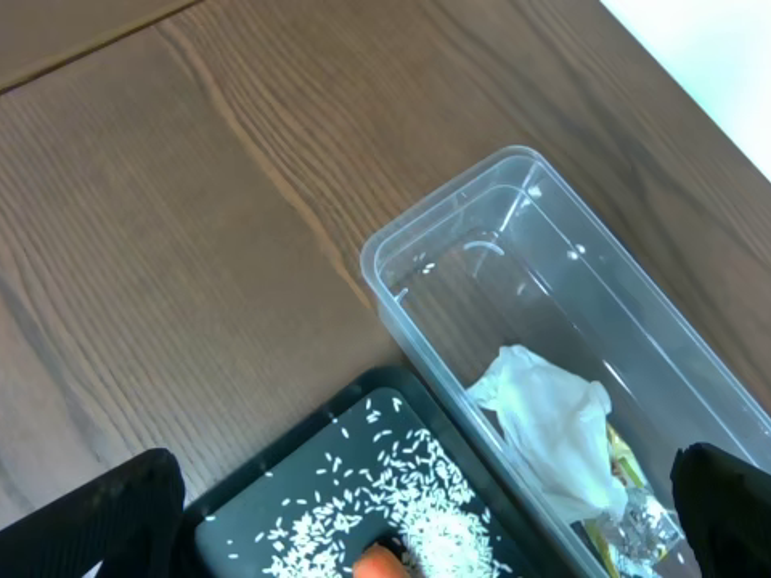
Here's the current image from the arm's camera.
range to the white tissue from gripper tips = 28.0 cm.
